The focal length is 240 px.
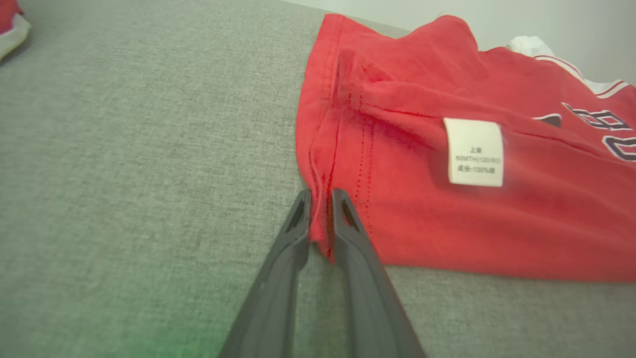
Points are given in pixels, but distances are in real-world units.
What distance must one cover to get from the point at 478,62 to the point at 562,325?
0.19m

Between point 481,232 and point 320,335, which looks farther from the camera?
point 481,232

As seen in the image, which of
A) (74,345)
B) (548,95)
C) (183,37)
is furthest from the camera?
(548,95)

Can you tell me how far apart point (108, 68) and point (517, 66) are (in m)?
0.30

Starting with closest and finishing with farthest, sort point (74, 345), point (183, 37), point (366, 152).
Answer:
point (74, 345) → point (366, 152) → point (183, 37)

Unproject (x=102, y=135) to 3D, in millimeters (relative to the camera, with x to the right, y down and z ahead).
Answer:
(-95, -24, 102)

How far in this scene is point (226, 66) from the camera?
14.4 centimetres

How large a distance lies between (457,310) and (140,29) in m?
0.24

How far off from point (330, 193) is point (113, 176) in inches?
3.48

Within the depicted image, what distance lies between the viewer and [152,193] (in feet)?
0.31

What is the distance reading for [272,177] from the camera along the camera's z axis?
10.7 centimetres

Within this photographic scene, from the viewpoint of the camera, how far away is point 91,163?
95 mm

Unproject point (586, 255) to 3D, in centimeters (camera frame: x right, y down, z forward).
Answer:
(12.4, 3.0, 10.5)

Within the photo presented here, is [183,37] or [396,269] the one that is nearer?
[396,269]

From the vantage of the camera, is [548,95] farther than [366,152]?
Yes

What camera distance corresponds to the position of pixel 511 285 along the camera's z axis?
0.10 metres

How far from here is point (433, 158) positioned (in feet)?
0.41

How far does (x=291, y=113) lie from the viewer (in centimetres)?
13.1

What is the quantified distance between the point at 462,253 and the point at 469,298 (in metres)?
0.02

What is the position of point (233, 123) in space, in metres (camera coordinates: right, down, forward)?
(-0.042, -0.033, 0.119)

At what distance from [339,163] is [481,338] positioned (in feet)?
0.30

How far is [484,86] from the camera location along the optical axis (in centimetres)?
18.5

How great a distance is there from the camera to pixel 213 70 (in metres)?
0.14
